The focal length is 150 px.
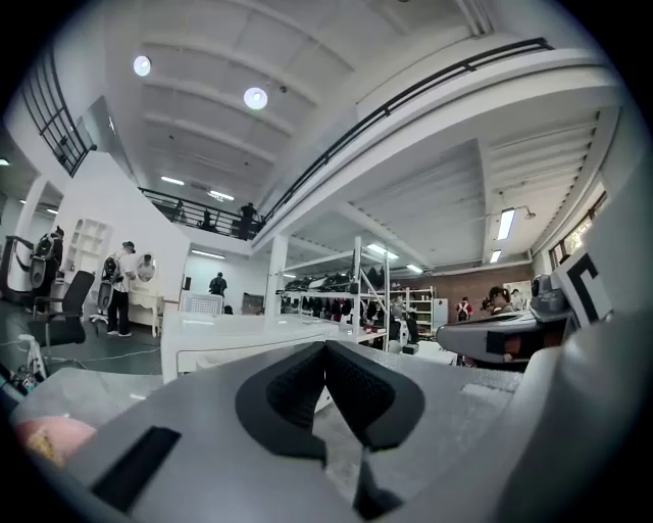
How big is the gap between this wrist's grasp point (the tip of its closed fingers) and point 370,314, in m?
1.989

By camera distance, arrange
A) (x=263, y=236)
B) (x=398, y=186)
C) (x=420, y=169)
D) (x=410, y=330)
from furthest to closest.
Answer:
(x=263, y=236) > (x=410, y=330) > (x=398, y=186) > (x=420, y=169)

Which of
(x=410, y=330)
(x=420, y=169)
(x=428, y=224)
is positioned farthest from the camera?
(x=410, y=330)

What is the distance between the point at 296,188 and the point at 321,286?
2559mm

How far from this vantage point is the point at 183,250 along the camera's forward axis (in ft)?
8.516

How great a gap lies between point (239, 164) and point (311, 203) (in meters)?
4.981

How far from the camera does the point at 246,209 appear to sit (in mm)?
5068

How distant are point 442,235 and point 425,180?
1910 mm

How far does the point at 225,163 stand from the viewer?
4656mm

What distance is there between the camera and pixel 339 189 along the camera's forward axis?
1.730 meters

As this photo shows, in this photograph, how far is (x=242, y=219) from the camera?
16.289 ft

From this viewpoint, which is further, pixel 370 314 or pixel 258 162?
pixel 258 162

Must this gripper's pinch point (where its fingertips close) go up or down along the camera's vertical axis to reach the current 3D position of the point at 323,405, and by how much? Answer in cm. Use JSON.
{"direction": "down", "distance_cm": 36.3}

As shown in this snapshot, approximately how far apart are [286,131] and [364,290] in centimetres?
517.6

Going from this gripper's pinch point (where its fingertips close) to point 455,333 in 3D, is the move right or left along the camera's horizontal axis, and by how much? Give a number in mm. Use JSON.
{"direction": "right", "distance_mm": 121}

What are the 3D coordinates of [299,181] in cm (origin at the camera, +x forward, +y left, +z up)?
(316.8, 56.6, 182.8)

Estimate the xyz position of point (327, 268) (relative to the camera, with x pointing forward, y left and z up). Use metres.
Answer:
(2.420, -0.032, -0.073)

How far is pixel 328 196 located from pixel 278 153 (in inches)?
176.51

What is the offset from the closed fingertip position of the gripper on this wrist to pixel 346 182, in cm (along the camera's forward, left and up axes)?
(151.4, -23.5, 97.6)

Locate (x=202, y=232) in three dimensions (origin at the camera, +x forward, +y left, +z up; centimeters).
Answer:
(385.3, 364.5, 93.0)

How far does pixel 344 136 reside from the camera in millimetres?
2116

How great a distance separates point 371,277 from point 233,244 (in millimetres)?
4358

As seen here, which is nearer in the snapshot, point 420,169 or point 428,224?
point 420,169

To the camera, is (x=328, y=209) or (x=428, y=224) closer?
(x=328, y=209)

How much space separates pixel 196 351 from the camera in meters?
0.168

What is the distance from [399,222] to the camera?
2758 mm

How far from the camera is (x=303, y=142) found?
139.84 inches
